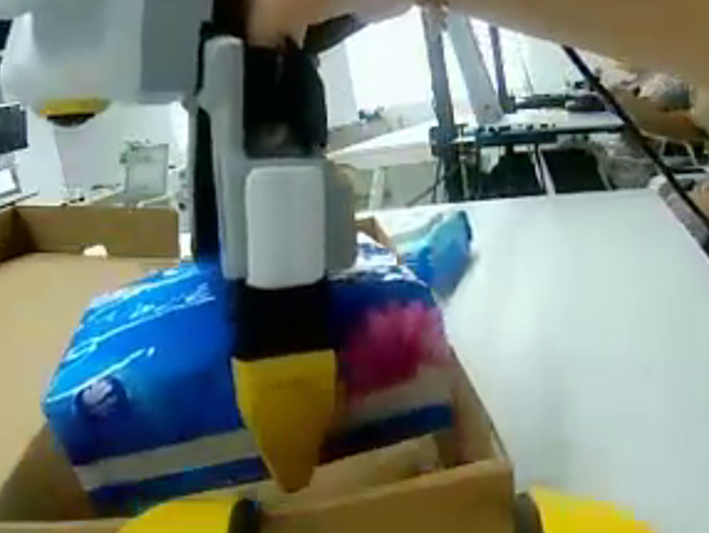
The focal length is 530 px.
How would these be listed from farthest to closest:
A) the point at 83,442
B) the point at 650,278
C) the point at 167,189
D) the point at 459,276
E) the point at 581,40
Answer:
the point at 167,189 → the point at 459,276 → the point at 650,278 → the point at 581,40 → the point at 83,442

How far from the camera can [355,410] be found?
0.534 ft

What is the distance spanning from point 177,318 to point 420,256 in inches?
11.76

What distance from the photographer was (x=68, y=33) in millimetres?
115

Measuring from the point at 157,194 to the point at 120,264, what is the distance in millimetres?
2905

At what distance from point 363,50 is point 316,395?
14.751 ft

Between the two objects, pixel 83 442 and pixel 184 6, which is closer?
pixel 184 6

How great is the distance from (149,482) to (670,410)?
10.22 inches

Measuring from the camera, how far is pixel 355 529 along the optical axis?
4.65 inches

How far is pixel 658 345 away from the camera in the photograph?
1.023 ft

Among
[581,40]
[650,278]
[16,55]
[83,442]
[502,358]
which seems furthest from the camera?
[650,278]

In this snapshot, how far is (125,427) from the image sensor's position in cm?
14.7

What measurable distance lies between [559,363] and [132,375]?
0.27 meters

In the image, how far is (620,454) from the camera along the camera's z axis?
0.739ft

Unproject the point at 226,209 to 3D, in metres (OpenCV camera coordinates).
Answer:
(-0.032, -0.014, 0.130)

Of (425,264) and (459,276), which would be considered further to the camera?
(459,276)

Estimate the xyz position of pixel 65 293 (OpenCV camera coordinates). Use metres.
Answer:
(-0.175, 0.016, 0.283)

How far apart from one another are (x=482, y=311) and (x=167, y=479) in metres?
0.33

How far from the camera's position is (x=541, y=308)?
16.17 inches

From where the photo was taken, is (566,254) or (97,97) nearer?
(97,97)

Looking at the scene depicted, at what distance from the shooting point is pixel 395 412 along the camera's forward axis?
168 mm

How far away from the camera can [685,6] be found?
0.479ft

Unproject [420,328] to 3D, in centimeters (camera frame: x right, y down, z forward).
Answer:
(2.1, 2.0, 16.8)
